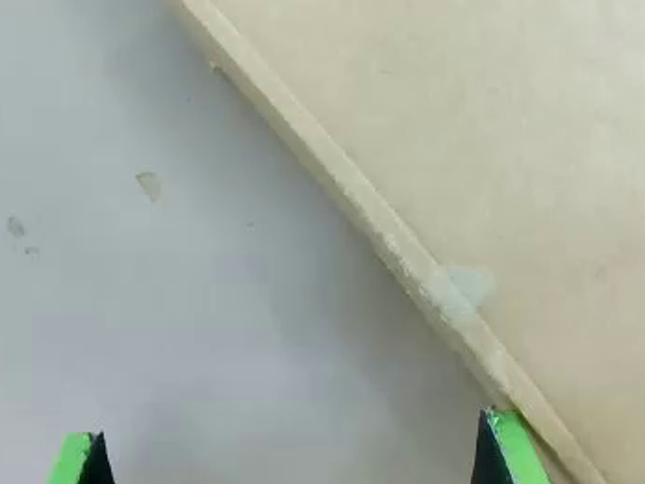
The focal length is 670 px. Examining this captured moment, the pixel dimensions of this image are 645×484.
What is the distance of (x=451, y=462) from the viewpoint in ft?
0.76

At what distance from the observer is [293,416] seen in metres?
0.24

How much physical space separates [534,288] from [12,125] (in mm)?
224

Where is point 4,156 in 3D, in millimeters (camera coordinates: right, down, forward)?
(-133, -36, 259)

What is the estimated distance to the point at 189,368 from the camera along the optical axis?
0.798 feet

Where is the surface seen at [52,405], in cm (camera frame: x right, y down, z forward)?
(-10.5, 6.5, 24.5)

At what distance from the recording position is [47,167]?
257 millimetres

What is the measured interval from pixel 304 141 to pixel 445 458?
14.3cm

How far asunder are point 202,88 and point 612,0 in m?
0.17

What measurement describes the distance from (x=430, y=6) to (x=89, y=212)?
0.17 metres

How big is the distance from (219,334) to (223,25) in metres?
0.13

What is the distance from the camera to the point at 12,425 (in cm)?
24.6

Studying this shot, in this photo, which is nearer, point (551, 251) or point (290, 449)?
point (551, 251)

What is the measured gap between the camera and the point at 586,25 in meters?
0.12

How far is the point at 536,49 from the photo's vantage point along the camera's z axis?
0.412 ft

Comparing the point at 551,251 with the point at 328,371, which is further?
the point at 328,371

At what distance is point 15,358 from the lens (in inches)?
9.78

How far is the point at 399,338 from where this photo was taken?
0.24 meters

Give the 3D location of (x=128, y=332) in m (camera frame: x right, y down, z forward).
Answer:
(-0.073, 0.035, 0.246)

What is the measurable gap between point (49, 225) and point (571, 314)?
204mm

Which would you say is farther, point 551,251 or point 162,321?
point 162,321
